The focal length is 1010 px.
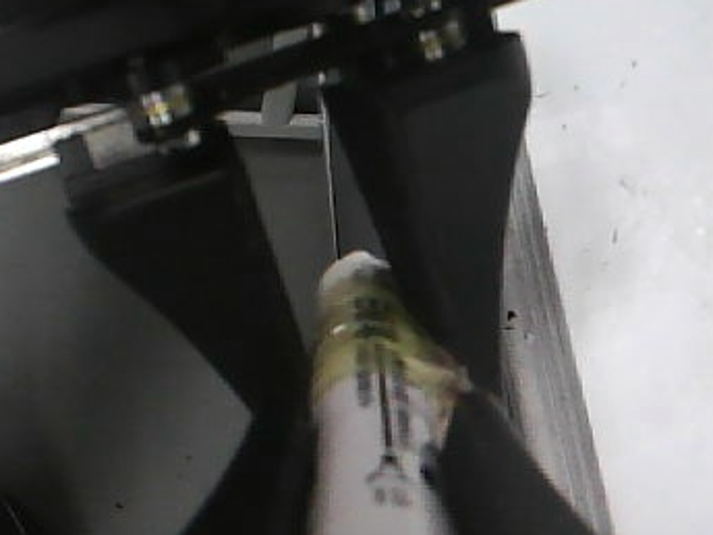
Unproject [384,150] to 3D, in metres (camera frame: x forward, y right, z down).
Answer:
(0.137, 0.004, -0.016)

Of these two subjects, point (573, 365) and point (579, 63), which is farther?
point (579, 63)

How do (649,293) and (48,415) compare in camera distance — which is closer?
(649,293)

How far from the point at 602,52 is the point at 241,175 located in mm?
224

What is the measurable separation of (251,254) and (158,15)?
3.4 cm

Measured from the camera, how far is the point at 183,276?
0.135 metres

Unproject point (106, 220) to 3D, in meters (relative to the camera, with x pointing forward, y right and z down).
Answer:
(0.127, -0.031, -0.006)

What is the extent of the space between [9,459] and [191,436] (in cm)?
19.4

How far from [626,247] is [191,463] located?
906 millimetres

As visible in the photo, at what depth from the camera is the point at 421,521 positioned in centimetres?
9.2

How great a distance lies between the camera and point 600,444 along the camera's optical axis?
11.10 inches

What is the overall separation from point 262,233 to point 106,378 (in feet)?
3.578

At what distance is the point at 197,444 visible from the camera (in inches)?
45.17

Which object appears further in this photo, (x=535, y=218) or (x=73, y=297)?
(x=73, y=297)

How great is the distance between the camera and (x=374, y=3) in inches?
5.05

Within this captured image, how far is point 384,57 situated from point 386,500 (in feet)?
0.196

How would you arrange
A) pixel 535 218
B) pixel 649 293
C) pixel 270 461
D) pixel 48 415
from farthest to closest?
pixel 48 415 > pixel 535 218 > pixel 649 293 > pixel 270 461

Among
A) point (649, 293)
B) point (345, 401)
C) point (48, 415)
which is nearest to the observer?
point (345, 401)

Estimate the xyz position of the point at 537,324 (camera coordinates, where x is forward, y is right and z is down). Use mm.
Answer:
(303, 54, 17)

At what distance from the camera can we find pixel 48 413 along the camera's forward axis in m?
1.162

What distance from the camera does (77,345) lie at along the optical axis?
1.205 metres

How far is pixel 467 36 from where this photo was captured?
131 mm

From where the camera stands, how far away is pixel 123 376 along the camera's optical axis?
1.184 meters
